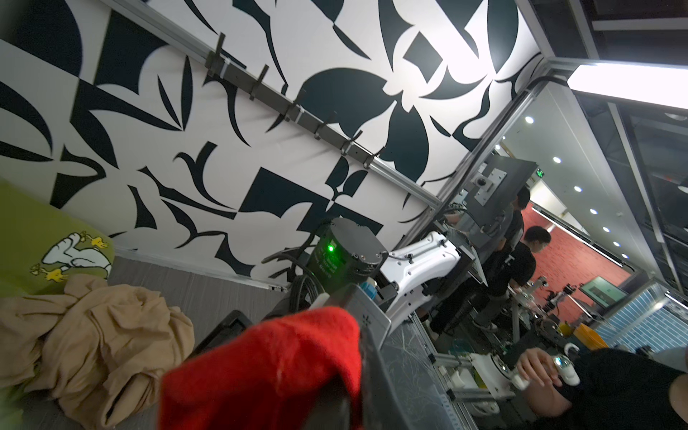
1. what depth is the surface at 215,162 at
54.8 centimeters.
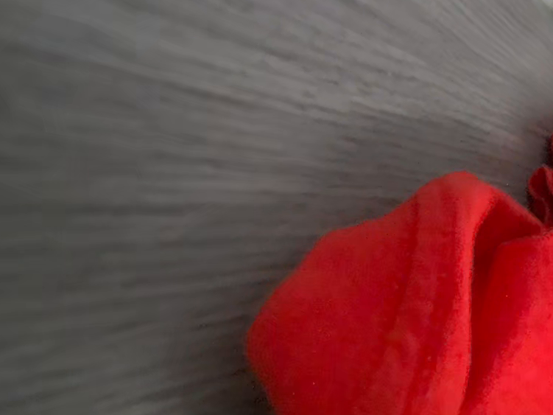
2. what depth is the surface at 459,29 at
15.8 centimeters.
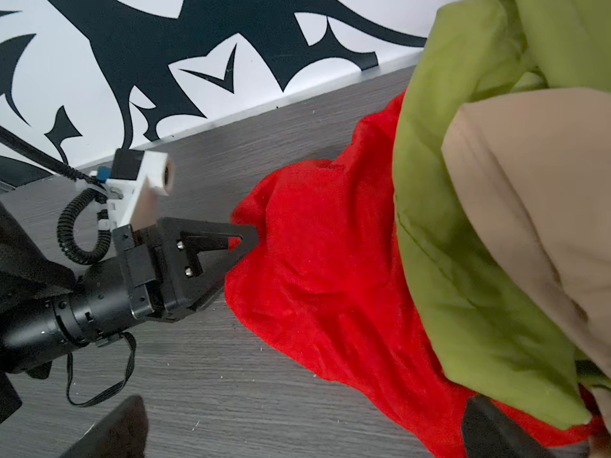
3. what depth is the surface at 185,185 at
40.3 centimeters.
